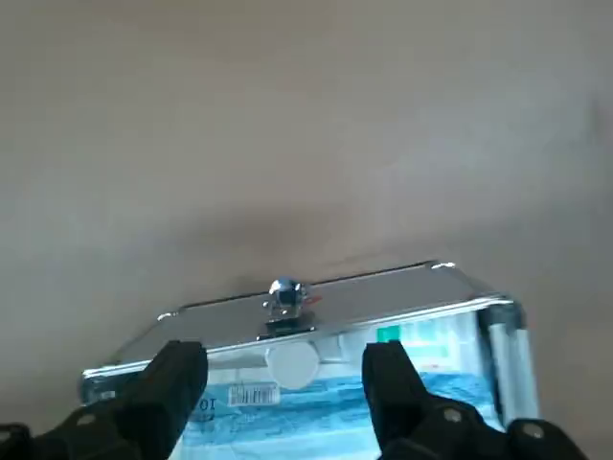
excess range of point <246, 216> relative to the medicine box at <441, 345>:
11 cm
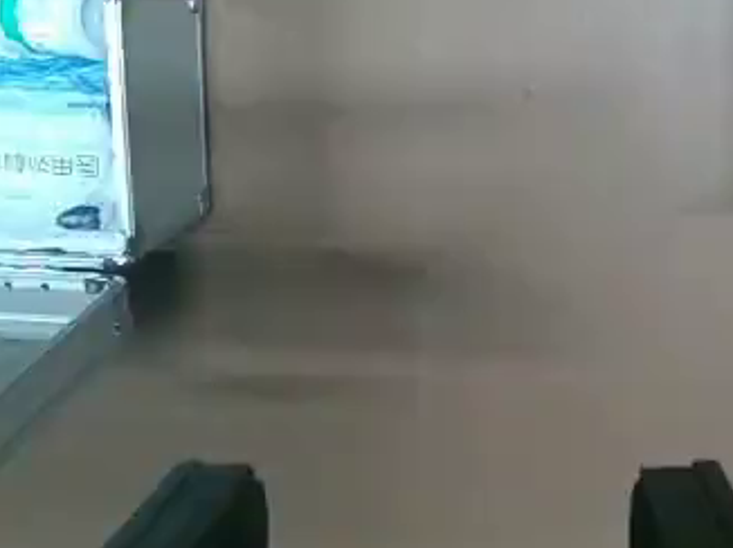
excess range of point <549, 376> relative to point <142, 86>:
10 cm
